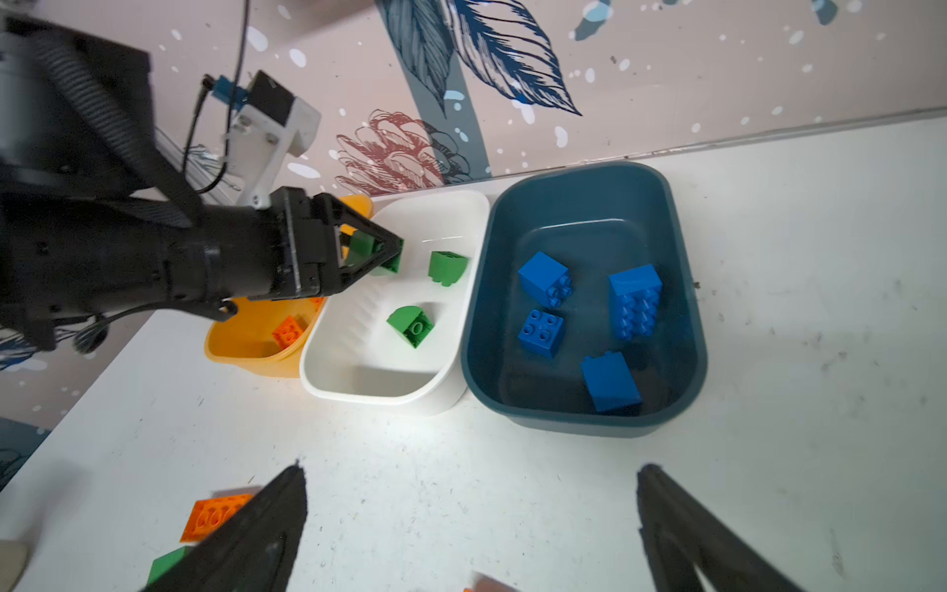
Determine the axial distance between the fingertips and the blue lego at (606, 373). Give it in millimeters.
about 132 mm
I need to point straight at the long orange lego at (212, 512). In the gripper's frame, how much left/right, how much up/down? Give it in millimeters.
left 245 mm / down 232 mm
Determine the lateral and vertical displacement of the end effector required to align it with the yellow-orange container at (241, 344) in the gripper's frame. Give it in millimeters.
left 286 mm / down 156 mm
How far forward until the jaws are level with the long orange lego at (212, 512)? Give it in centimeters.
about 13.4 cm
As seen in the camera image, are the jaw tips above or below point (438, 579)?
above
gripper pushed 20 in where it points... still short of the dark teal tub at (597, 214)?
no
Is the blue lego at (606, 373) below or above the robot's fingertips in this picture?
above
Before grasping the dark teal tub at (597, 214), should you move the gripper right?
yes
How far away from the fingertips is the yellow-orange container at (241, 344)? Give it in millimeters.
about 433 mm
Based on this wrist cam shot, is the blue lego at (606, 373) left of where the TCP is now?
no
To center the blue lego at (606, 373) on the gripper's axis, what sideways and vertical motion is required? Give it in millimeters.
right 102 mm / down 74 mm
